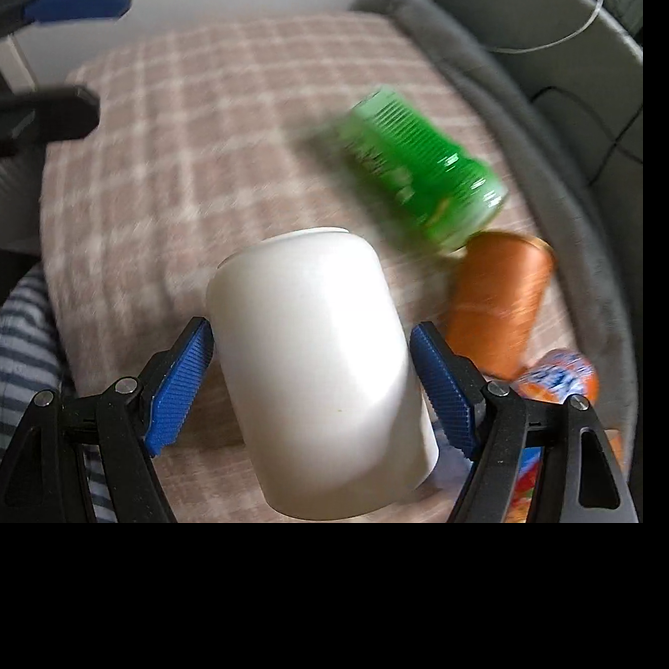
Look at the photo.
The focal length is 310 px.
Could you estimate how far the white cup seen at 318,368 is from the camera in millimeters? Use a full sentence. The estimated depth of the white cup seen at 318,368 from the camera is 87 mm.
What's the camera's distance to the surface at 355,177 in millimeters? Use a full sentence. The surface at 355,177 appears at a camera distance of 234 mm.
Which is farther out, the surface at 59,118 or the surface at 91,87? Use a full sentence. Comparing how far the surface at 59,118 and the surface at 91,87 are from the camera, the farther is the surface at 91,87.
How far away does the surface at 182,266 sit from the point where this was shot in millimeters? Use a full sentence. The range from the camera to the surface at 182,266 is 188 mm.
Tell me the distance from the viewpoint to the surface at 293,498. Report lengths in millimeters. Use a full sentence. In camera coordinates, the surface at 293,498 has a depth of 78 mm.
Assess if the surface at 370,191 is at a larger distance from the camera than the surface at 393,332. yes
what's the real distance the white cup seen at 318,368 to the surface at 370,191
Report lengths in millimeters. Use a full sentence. The surface at 370,191 lies at a distance from the white cup seen at 318,368 of about 173 mm.
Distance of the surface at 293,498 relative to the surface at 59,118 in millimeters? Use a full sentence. The surface at 59,118 and the surface at 293,498 sit about 132 mm from each other.
